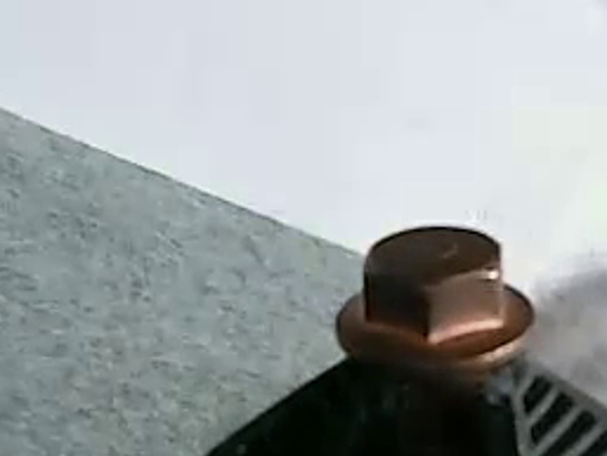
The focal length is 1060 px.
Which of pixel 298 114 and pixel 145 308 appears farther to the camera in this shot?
pixel 298 114

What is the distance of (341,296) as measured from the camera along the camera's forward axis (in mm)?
540

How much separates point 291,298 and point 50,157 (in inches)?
4.79

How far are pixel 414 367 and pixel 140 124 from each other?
404 millimetres

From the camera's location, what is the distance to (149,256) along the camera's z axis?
17.92 inches

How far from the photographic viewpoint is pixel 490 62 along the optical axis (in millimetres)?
549

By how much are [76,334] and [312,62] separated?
19.3 centimetres

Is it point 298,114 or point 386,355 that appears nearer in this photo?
point 386,355

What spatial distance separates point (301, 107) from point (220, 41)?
5.6 cm

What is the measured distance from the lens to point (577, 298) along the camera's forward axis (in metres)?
0.687

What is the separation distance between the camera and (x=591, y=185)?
629mm

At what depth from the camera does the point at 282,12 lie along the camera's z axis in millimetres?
494

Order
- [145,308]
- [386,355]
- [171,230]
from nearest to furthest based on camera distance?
[386,355], [145,308], [171,230]

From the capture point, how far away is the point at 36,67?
1.554 feet

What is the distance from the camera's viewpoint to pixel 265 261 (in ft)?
1.703

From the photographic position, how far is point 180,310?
43.5 centimetres

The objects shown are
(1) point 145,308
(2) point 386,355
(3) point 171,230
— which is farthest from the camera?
(3) point 171,230

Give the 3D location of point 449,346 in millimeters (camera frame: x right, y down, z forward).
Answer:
(16, 13, 113)

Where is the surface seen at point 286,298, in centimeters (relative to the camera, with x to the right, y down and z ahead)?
(-0.7, 3.3, 50.2)

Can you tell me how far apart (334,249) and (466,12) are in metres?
0.145

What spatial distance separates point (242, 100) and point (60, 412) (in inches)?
8.28

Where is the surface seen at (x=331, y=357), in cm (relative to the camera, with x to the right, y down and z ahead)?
(1.3, 5.8, 48.1)
